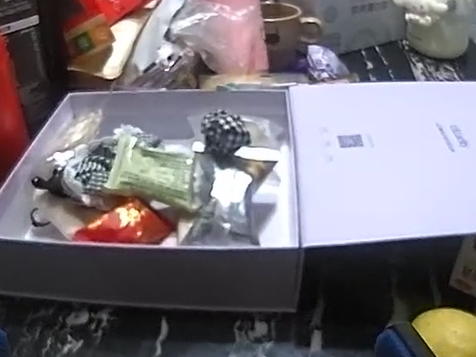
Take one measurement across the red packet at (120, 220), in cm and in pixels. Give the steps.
True size ≈ 6.4 cm
Endpoints: (90, 220), (171, 222)
Size in the image = √((171 − 90)² + (222 − 220)²) = 81 px
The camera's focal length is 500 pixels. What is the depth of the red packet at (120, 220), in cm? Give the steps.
Depth = focal length × true size / size in the image = 500 × 6.4 / 81 = 39.5 cm
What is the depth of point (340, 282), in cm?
34.6
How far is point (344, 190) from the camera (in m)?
0.325
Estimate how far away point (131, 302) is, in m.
0.340
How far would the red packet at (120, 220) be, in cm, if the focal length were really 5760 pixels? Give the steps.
Depth = focal length × true size / size in the image = 5760 × 6.4 / 81 = 455.1 cm
